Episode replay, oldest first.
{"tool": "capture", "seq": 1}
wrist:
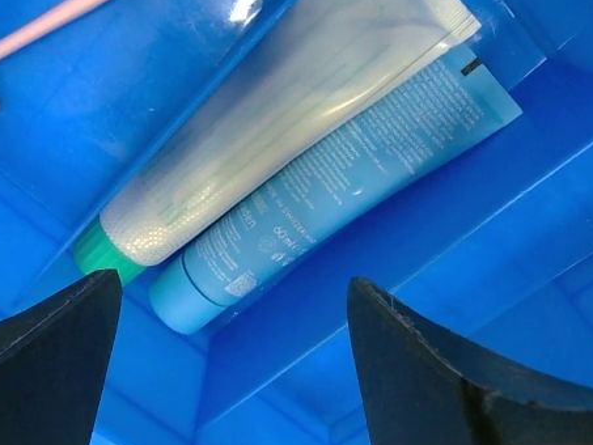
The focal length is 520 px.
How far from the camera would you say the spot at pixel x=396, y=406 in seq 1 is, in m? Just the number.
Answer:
0.102
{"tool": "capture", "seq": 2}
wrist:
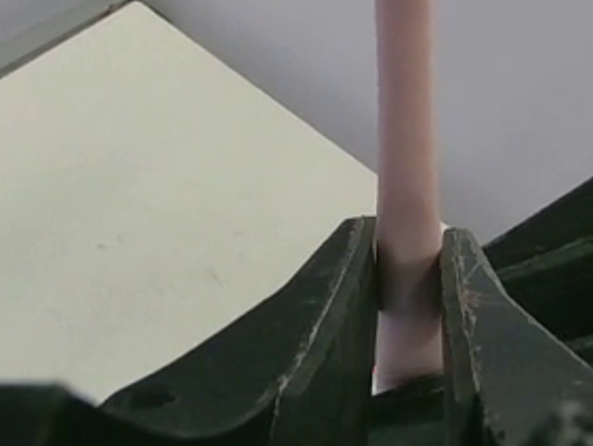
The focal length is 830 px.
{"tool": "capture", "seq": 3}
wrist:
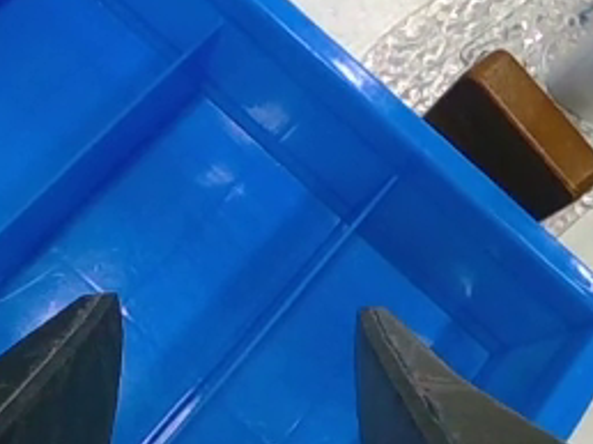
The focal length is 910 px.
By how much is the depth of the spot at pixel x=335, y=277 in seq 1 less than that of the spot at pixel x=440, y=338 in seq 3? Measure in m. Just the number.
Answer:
0.178
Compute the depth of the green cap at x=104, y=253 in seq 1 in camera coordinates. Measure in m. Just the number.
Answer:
0.186
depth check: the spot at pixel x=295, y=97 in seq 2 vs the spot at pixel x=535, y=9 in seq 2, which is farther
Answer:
spot at pixel x=295, y=97 in seq 2
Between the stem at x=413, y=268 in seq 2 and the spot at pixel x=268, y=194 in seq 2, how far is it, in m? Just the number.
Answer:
0.671
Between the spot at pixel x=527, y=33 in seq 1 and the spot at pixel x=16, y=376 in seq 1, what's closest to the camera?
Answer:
spot at pixel x=16, y=376 in seq 1
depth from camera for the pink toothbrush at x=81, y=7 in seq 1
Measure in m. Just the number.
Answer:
0.167
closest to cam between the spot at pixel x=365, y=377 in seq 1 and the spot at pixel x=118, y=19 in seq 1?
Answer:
spot at pixel x=365, y=377 in seq 1
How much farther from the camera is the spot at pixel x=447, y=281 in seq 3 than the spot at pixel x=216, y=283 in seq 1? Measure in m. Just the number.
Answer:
0.160
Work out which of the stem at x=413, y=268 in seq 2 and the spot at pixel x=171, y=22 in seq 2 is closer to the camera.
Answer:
stem at x=413, y=268 in seq 2
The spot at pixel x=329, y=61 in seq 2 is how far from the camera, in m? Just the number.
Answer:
0.884
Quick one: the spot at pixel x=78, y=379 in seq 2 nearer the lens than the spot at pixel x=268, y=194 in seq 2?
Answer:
yes
